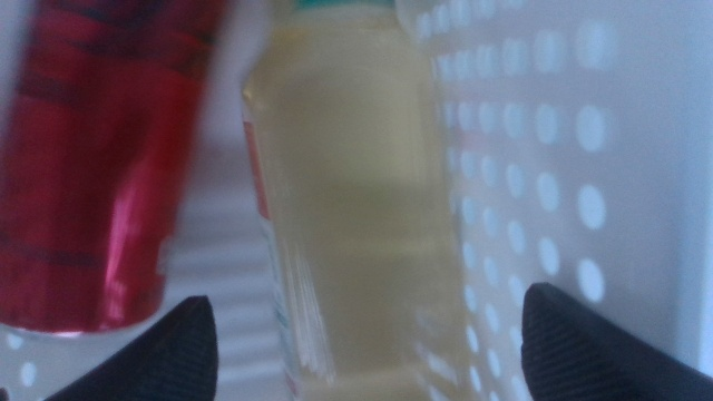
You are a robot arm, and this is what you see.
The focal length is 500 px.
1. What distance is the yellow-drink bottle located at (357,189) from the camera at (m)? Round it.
0.19 meters
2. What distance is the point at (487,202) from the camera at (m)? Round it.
0.15 meters
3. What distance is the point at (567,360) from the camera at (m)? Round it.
0.10 meters
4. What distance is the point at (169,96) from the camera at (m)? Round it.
0.19 meters
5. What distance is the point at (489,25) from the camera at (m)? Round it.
0.20 meters
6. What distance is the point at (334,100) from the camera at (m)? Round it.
0.19 meters
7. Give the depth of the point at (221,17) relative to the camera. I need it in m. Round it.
0.20 meters
